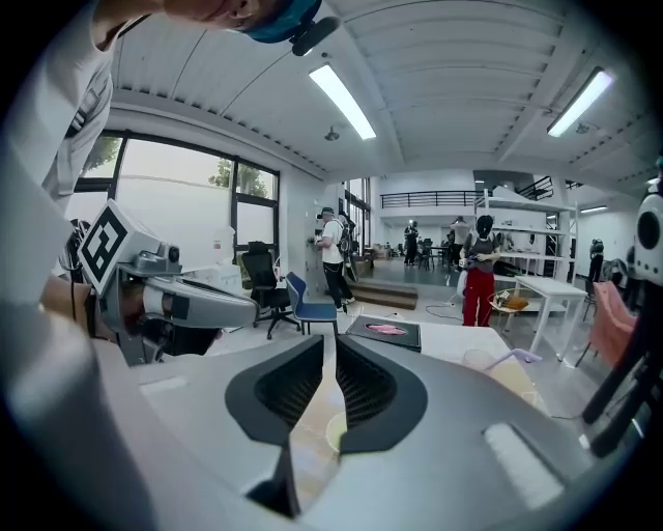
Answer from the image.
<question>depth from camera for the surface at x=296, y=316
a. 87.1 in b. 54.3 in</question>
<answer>b</answer>
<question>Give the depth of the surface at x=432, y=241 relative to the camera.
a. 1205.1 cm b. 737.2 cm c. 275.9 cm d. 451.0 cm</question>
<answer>d</answer>
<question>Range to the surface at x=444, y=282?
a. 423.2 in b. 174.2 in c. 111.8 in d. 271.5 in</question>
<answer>c</answer>
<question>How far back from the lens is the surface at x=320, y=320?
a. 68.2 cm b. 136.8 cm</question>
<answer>b</answer>
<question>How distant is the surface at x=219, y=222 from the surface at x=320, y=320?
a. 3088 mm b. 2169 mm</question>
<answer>b</answer>
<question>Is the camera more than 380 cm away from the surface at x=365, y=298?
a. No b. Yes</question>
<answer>a</answer>
